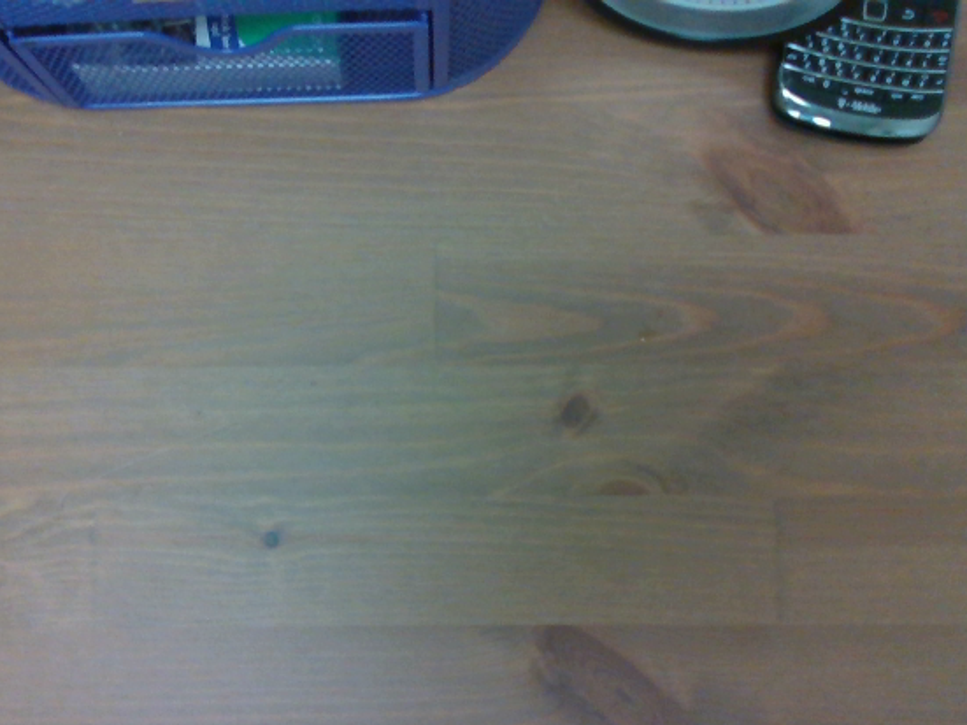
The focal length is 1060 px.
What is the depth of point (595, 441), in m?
0.373
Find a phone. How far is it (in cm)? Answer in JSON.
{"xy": [876, 69], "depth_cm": 36.8}
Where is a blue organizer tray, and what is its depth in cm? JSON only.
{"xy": [258, 53], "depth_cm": 35.2}
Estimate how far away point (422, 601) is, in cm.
36.9
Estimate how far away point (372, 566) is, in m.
0.370
